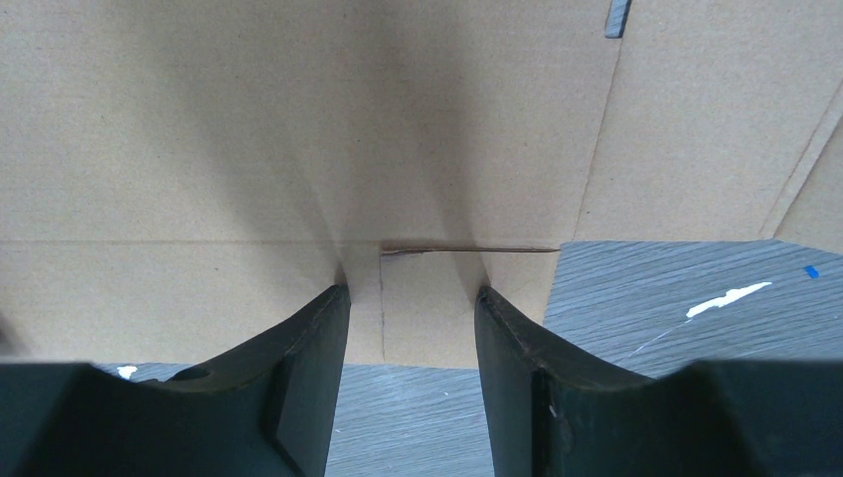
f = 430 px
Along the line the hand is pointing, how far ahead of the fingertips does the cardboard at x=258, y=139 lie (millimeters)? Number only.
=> 13
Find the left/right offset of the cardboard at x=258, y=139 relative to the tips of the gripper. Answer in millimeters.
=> 39 to the left
